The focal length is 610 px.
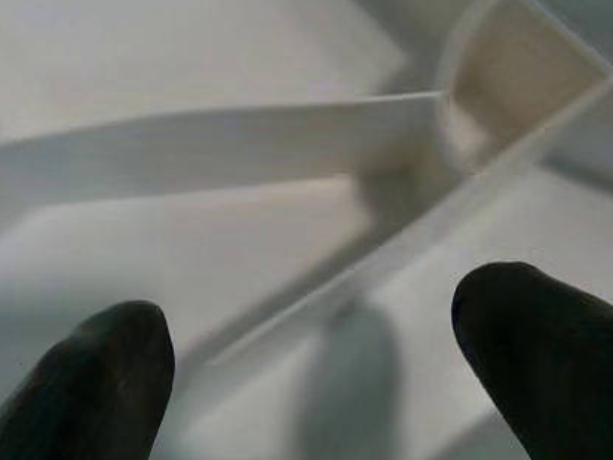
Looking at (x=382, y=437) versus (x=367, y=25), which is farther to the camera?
(x=367, y=25)

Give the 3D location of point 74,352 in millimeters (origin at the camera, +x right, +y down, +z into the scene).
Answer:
(-30, 16, 76)

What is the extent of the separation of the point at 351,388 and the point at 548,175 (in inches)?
2.71

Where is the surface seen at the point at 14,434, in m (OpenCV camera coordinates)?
(-0.030, 0.021, 0.059)

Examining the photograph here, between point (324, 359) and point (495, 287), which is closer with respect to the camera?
point (495, 287)

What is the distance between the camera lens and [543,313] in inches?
3.30

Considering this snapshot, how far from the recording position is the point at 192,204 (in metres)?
0.155

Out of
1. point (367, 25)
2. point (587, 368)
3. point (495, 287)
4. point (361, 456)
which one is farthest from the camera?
point (367, 25)

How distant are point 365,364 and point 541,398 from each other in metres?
0.063

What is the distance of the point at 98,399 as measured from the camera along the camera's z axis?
0.068 m

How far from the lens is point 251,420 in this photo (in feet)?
0.441

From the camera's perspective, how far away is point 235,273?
15.0cm

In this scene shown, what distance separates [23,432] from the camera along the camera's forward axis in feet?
0.194

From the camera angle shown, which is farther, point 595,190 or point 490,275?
point 595,190

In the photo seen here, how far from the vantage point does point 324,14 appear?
0.183 m

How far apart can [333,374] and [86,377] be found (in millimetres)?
78

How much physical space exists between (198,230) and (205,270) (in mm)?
11

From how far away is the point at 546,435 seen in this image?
7.6 cm

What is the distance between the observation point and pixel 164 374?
0.092 metres

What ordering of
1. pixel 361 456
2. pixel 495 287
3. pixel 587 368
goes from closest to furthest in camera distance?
pixel 587 368 → pixel 495 287 → pixel 361 456

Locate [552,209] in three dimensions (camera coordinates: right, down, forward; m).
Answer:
(0.059, -0.005, 0.148)

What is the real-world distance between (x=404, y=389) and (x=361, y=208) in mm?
46

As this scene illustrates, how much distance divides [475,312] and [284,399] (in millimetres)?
56
